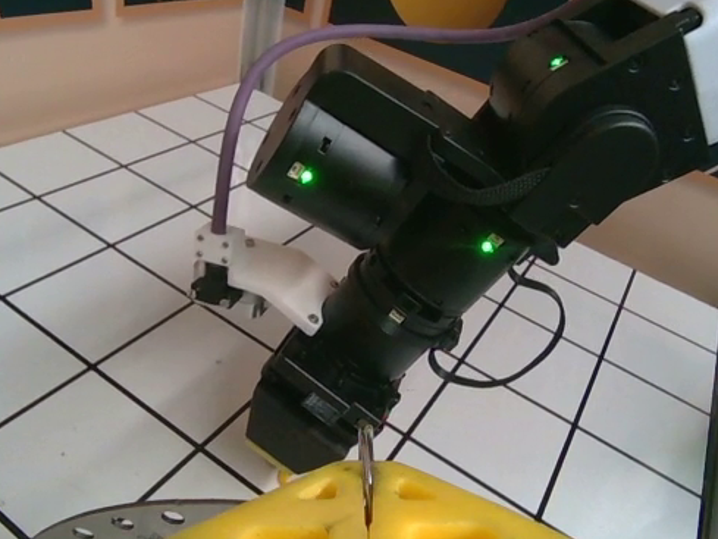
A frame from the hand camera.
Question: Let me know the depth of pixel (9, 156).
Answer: 0.578 m

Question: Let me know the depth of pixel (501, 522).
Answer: 0.070 m

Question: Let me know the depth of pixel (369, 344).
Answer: 0.271 m

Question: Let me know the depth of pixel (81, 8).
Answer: 0.633 m

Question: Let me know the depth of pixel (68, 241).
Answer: 0.495 m

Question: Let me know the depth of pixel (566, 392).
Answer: 0.479 m

